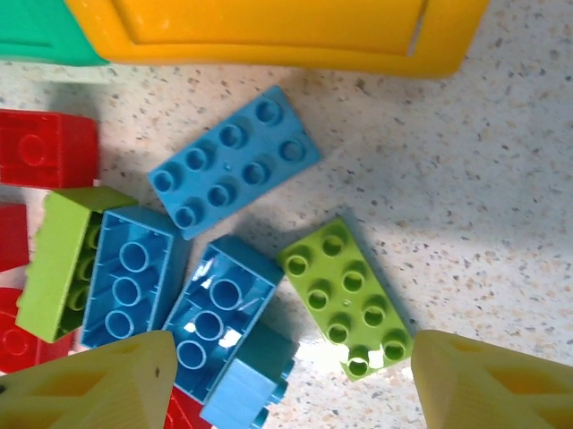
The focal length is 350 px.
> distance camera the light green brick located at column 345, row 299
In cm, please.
14.2 cm, roughly.
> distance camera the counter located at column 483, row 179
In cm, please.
13.5 cm, roughly.
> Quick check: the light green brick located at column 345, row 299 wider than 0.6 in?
yes
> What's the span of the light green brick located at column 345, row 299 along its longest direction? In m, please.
0.063 m or so.
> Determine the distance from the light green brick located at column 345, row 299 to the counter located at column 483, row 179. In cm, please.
That's roughly 7.2 cm.
